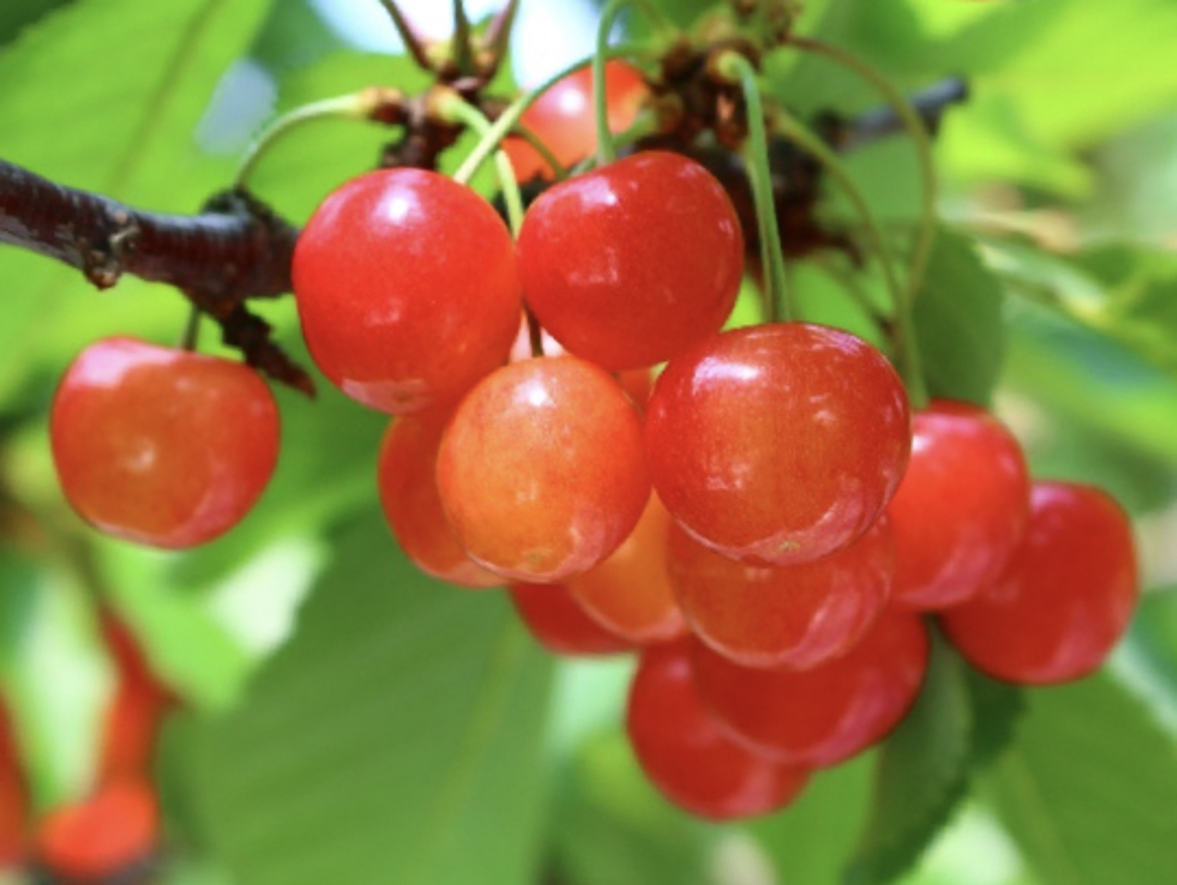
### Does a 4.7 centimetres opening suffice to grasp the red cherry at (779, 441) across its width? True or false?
true

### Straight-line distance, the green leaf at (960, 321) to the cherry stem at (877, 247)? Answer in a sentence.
distance from the green leaf at (960, 321) to the cherry stem at (877, 247) is roughly 1.9 centimetres

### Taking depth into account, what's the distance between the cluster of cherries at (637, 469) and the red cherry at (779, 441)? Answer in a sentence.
Between the cluster of cherries at (637, 469) and the red cherry at (779, 441), the distance is 1.5 centimetres.

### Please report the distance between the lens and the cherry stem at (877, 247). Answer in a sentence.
The depth at the cherry stem at (877, 247) is 22.0 centimetres.

